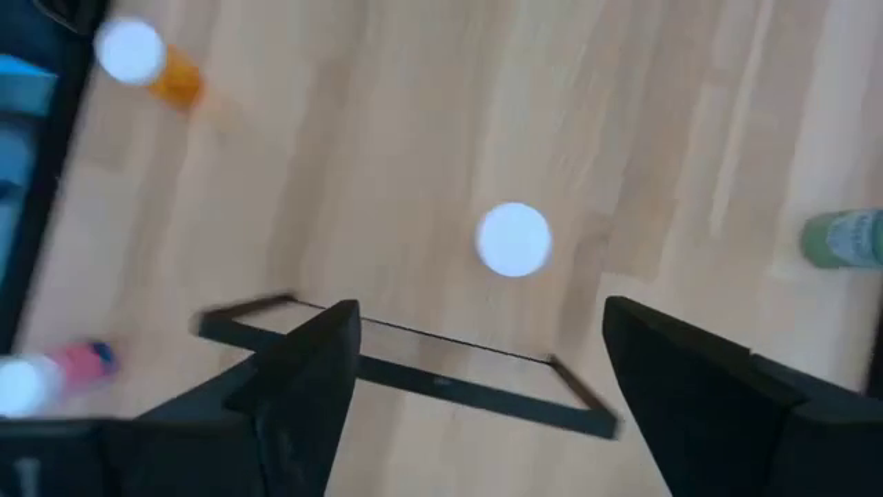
The arm sets a ruler down so it separates the white-capped orange bottle at x=140, y=60 from the white cap at x=513, y=235. Which side of the ruler is the white cap at x=513, y=235 on in the image, left or right? Answer in JSON.
Answer:
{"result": "right"}
Turned a quarter turn clockwise, would the white cap at x=513, y=235 sit above the white-capped orange bottle at x=140, y=60 in the picture? Answer in JSON.
Answer:
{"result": "no"}
